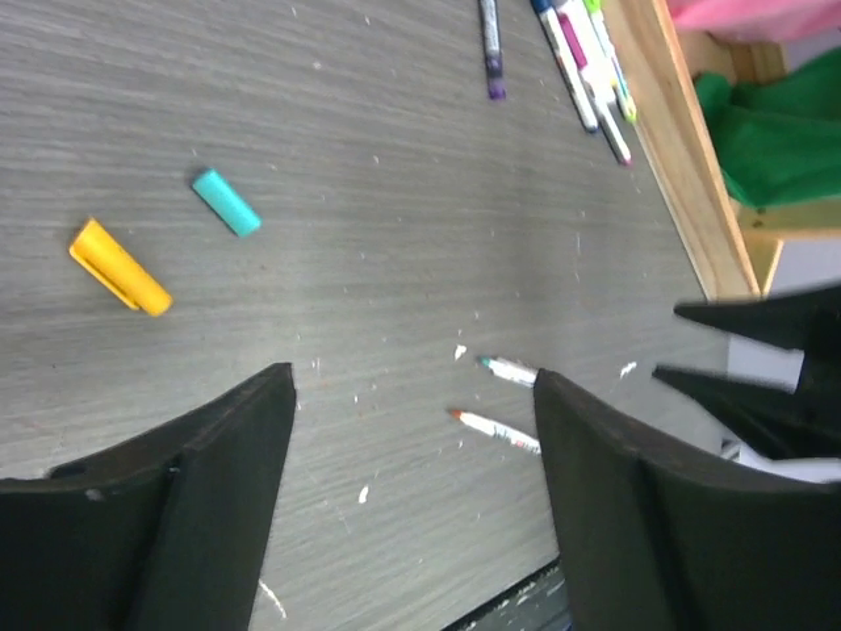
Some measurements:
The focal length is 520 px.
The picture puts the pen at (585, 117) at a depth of 16 inches.
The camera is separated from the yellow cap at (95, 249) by 7 inches.
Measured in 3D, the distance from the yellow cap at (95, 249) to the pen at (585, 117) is 14 inches.
